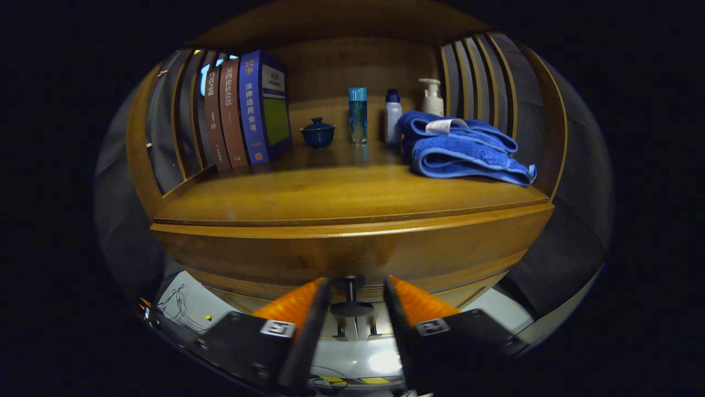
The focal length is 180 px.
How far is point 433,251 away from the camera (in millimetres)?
128

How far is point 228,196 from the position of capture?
0.545 ft

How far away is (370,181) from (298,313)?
0.483ft

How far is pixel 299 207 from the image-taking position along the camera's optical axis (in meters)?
0.140

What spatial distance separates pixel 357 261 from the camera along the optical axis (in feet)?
0.418

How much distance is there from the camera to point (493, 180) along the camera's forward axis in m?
0.174

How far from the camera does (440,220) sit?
12.2cm

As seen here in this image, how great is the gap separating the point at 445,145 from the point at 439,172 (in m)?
0.035

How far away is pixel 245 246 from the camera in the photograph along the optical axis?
0.117m

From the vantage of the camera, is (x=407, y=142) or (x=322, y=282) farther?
(x=407, y=142)

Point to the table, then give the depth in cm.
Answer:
[341, 198], 14.9 cm

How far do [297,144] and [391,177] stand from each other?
322mm

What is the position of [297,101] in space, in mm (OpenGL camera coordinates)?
(-146, 296, -359)

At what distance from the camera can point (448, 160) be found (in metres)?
0.175

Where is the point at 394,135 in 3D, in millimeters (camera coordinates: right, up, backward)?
(74, 158, -323)

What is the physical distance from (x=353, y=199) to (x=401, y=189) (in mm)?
46

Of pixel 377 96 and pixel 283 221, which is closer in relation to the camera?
pixel 283 221

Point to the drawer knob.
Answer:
(351, 298)

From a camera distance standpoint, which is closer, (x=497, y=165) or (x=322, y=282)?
(x=322, y=282)
